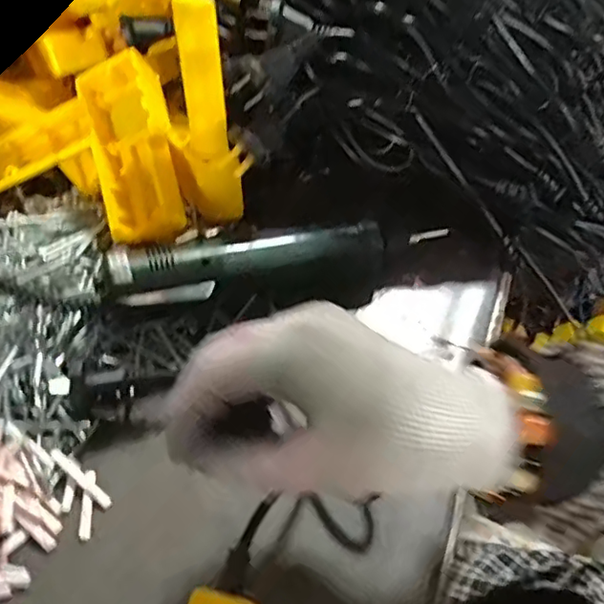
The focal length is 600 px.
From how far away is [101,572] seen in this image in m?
0.32

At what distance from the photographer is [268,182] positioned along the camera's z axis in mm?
492

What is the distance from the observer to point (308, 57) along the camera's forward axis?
1.235ft

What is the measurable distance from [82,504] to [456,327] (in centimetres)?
26.1

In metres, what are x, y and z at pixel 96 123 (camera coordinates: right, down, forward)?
(-0.141, -0.122, 0.409)

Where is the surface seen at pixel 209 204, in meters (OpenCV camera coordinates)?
(-0.064, -0.068, 0.419)

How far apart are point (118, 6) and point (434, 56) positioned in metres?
0.23

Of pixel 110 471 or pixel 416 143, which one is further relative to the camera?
pixel 416 143

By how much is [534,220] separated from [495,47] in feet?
0.41

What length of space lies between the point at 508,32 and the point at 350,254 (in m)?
0.19

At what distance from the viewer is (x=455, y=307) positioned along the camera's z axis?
0.43 m

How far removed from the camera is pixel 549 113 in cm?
42.7

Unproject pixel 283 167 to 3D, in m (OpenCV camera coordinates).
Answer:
(-0.015, -0.108, 0.481)

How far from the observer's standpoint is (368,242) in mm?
411

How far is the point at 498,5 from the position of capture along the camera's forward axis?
0.42 metres

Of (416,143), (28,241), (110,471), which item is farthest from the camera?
(416,143)

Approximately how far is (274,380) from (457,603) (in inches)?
12.93

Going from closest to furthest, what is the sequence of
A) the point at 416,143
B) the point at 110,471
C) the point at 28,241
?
the point at 110,471 < the point at 28,241 < the point at 416,143

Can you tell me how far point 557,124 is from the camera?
431mm

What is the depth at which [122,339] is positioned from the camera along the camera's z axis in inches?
14.99

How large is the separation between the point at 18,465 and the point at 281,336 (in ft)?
0.66

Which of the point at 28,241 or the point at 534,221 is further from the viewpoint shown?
the point at 534,221

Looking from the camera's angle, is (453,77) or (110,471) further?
(453,77)
